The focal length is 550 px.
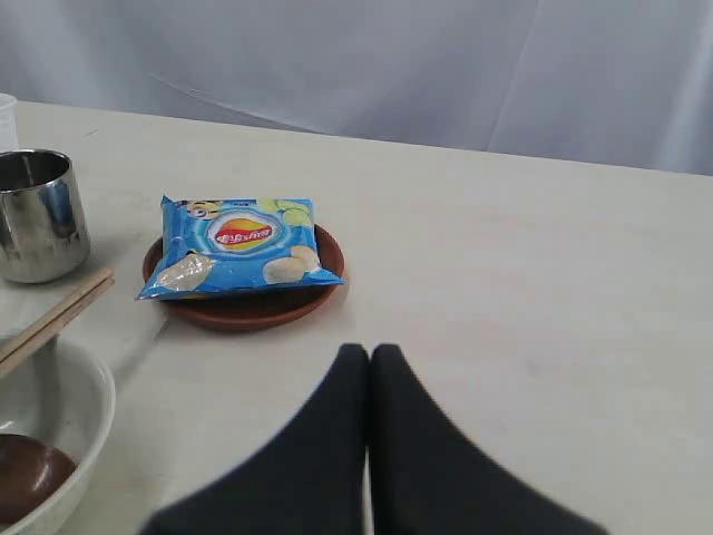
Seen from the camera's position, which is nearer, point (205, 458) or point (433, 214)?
point (205, 458)

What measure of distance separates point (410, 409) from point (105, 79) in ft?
3.259

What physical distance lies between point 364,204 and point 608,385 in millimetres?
275

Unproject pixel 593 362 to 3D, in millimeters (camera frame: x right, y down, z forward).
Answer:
(164, 81, 381)

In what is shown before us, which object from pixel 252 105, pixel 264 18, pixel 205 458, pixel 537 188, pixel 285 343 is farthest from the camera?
pixel 252 105

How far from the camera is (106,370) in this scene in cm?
27.6

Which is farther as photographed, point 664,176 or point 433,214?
point 664,176

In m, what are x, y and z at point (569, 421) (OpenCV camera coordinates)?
(0.130, 0.107, 0.336)

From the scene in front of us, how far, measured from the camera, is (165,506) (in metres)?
0.273

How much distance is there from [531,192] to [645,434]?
315 mm

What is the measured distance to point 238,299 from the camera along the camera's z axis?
1.273ft

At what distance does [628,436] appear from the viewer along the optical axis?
331 millimetres

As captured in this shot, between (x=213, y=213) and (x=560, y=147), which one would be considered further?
(x=560, y=147)

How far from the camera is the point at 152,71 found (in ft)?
3.052

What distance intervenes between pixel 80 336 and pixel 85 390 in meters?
0.095

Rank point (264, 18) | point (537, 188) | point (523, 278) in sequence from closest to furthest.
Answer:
point (523, 278) < point (537, 188) < point (264, 18)

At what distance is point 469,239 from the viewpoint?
0.505 metres

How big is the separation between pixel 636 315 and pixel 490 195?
20.3cm

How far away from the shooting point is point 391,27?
85.3 cm

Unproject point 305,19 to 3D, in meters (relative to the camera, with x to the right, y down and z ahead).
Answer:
(-0.079, -0.357, 0.874)

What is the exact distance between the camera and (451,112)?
2.945ft

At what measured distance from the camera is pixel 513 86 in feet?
2.783
